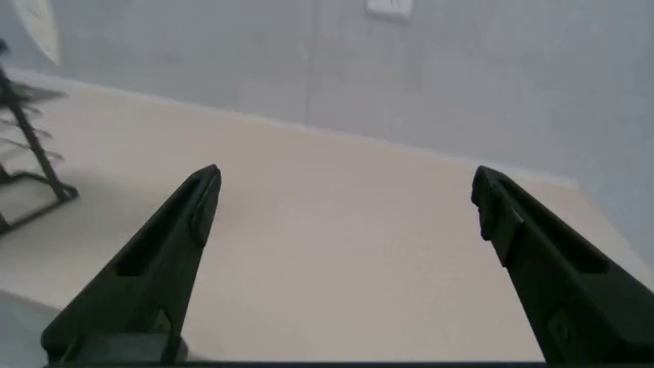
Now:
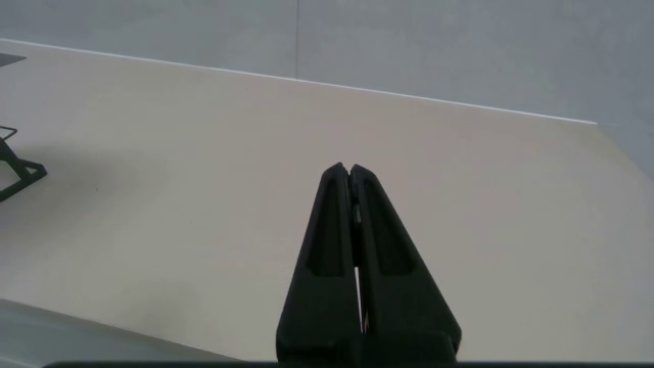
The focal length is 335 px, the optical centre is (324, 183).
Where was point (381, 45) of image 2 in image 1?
[382, 99]
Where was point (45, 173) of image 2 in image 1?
[77, 195]
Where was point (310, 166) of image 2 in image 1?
[310, 202]
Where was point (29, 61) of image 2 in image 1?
[72, 99]
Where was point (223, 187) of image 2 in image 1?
[231, 217]
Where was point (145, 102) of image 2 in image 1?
[169, 139]
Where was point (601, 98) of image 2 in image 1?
[583, 156]
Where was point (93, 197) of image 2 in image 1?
[117, 219]
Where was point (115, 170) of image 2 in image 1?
[138, 196]
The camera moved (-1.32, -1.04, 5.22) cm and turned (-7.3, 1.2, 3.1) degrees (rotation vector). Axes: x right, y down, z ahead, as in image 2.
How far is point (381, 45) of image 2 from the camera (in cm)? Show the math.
Same point in image 1: (382, 99)
Lens distortion: small
With the camera's turn undone = (382, 99) rotated by (7.3, -1.2, -3.1) degrees = (371, 49)
Disparity in x = 371 − 381 = -10 px
Pixels from centre = 371 − 324 = 47 px
Depth = (focal length × move right − pixels from centre × move ahead) ÷ disparity = (335 × (-1.32) − 47 × 5.22) ÷ (-10) = (-442.2 − 245.34) ÷ (-10) = -687.54 ÷ (-10) = 68.8 cm
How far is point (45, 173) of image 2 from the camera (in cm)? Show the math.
Same point in image 1: (77, 195)
Lens distortion: small
With the camera's turn undone = (77, 195) rotated by (7.3, -1.2, -3.1) degrees = (66, 166)
Disparity in x = 66 − 45 = 21 px
Pixels from centre = 66 − 324 = -258 px
Depth = (focal length × move right − pixels from centre × move ahead) ÷ disparity = (335 × (-1.32) − (-258) × 5.22) ÷ 21 = (-442.2 − (-1346.76)) ÷ 21 = 904.56 ÷ 21 = 43.1 cm
